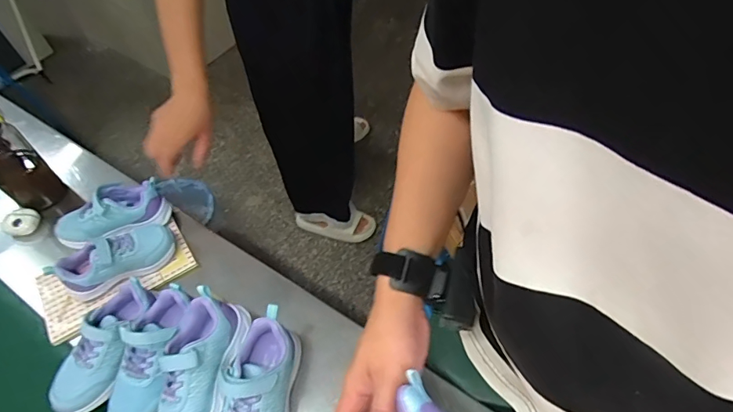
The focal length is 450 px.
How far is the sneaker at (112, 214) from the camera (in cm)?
67.9
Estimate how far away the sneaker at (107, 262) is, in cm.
63.6
